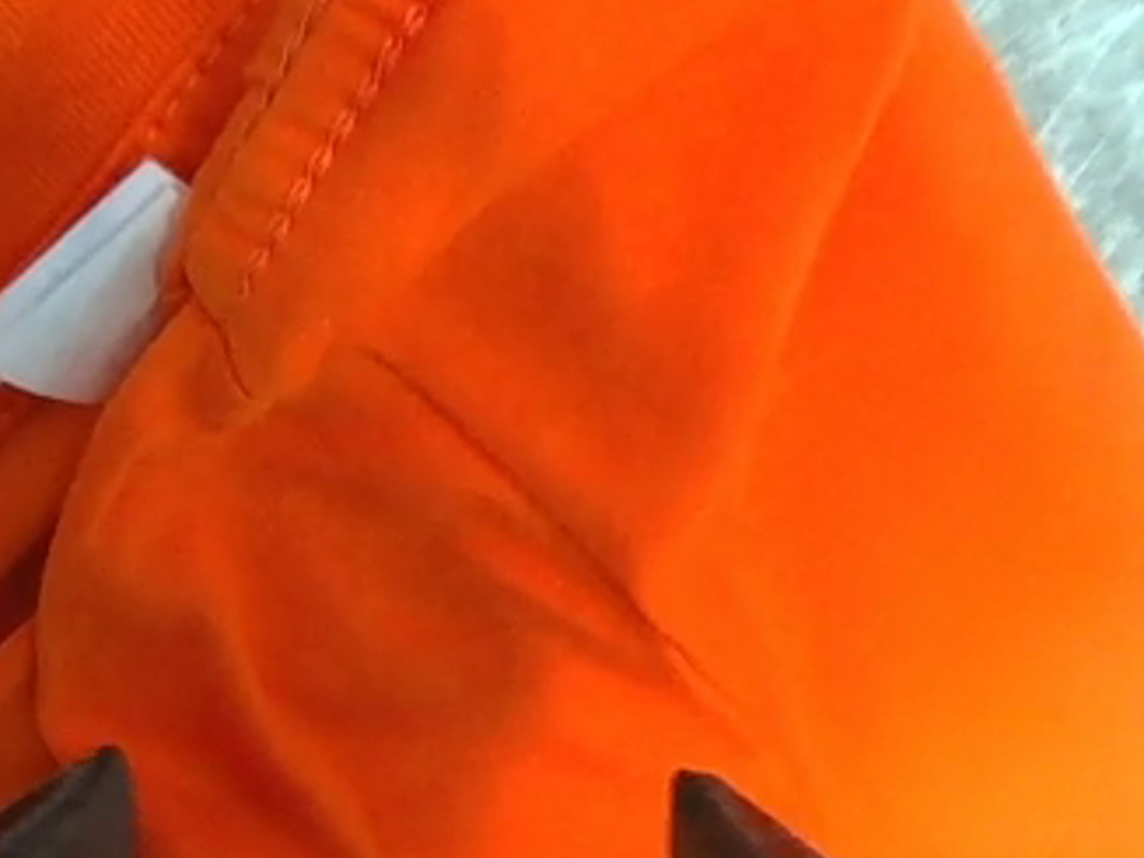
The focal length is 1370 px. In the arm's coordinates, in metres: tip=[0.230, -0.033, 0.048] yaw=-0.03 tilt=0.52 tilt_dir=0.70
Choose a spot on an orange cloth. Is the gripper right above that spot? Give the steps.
Orange cloth: at (645, 393)
Where the gripper would land: (315, 664)
Gap right in the picture ≈ 0.037 m
Gap up in the picture ≈ 0.035 m
Picture right, in the arm's axes = (cos(yaw), sin(yaw)) = (cos(-0.03), sin(-0.03)) = (1.000, -0.030)
Picture up, in the arm's axes = (-sin(yaw), cos(yaw)) = (0.030, 1.000)
Move = gap right × picture right + gap up × picture up = 0.037 × (1.000, -0.030) + 0.035 × (0.030, 1.000) = (0.038, 0.034) m
Target = tip + move = (0.230, -0.033) + (0.038, 0.034) = (0.268, 0.001) m
Distance to move = √(0.038² + 0.034²) = 0.051 m
Lined up (within 0.02 m)? 0.051 ≥ 0.02, so no
